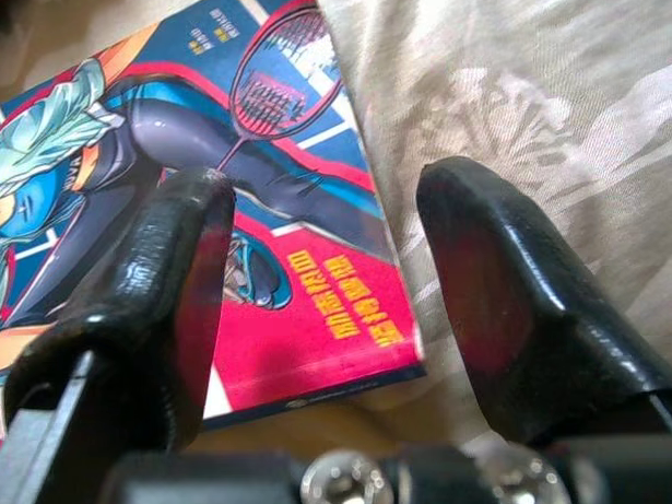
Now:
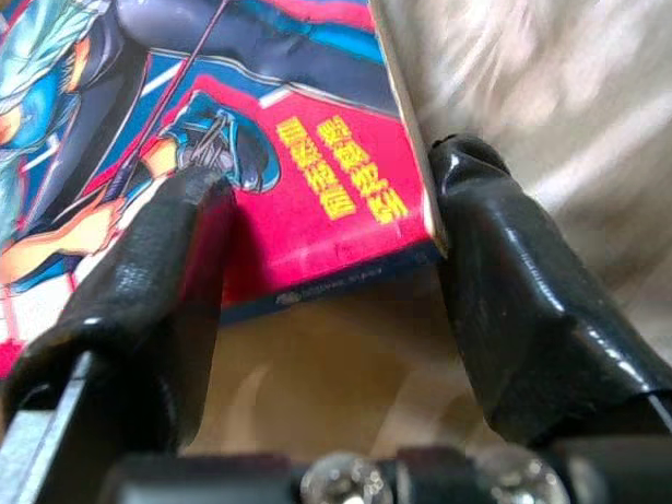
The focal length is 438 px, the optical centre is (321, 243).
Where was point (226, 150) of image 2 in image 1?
[240, 269]
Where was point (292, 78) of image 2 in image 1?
[302, 216]
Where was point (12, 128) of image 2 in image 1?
[2, 215]
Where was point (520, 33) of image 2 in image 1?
hidden
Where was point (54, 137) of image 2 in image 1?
[51, 231]
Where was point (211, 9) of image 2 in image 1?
[227, 145]
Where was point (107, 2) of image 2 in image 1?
[122, 118]
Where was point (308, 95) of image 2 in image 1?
[317, 234]
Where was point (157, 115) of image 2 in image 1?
hidden
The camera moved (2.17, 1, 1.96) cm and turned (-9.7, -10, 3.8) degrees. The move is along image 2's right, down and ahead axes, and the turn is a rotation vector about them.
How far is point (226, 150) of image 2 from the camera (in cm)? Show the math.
Match in image 1: (240, 269)
Lens distortion: small
Corrected for the turn = (240, 269) rotated by (9.7, 10, -3.8) degrees = (317, 197)
Shift in x = 317 − 226 = 91 px
Pixels from centre = 317 − 321 = -4 px
Depth = (focal length × move right − pixels from centre × move ahead) ÷ shift = (438 × 2.17 − (-4) × 1.96) ÷ 91 = (950.46 − (-7.84)) ÷ 91 = 958.3 ÷ 91 = 10.5 cm
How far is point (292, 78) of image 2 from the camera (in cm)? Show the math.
Match in image 1: (302, 216)
Lens distortion: small
Corrected for the turn = (302, 216) rotated by (9.7, 10, -3.8) degrees = (375, 138)
Shift in x = 375 − 292 = 83 px
Pixels from centre = 375 − 321 = 54 px
Depth = (focal length × move right − pixels from centre × move ahead) ÷ shift = (438 × 2.17 − 54 × 1.96) ÷ 83 = (950.46 − 105.84) ÷ 83 = 844.62 ÷ 83 = 10.2 cm
